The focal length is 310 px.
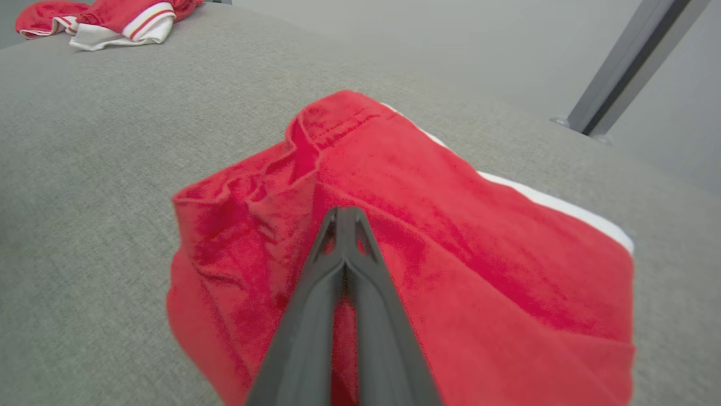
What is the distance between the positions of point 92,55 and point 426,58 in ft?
1.800

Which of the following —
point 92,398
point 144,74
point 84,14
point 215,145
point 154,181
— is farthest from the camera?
point 84,14

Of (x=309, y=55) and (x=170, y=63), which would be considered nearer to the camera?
(x=170, y=63)

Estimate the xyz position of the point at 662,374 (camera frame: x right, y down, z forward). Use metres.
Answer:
(0.134, 0.076, 0.132)

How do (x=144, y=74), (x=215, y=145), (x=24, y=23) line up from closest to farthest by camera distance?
(x=215, y=145) < (x=144, y=74) < (x=24, y=23)

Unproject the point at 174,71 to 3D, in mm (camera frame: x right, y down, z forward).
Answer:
(-171, -121, 269)

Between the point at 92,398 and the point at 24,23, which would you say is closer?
the point at 92,398

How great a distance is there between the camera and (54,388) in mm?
111

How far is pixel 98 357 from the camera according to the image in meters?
0.119

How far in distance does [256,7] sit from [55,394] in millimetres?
983

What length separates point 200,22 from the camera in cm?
37.3

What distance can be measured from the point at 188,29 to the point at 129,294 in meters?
0.348

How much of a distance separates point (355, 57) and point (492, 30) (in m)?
0.322

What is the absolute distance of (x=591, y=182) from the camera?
227 millimetres

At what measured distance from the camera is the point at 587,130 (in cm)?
52.4

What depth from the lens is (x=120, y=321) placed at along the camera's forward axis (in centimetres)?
12.8

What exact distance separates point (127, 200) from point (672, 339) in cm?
29.2

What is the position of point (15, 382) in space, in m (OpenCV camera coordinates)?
(-0.142, 0.074, 0.111)

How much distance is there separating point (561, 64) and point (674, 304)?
46.2 centimetres

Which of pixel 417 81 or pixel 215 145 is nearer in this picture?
pixel 215 145

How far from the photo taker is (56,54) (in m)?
0.289

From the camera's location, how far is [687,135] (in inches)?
17.39

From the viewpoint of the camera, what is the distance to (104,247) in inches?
5.82
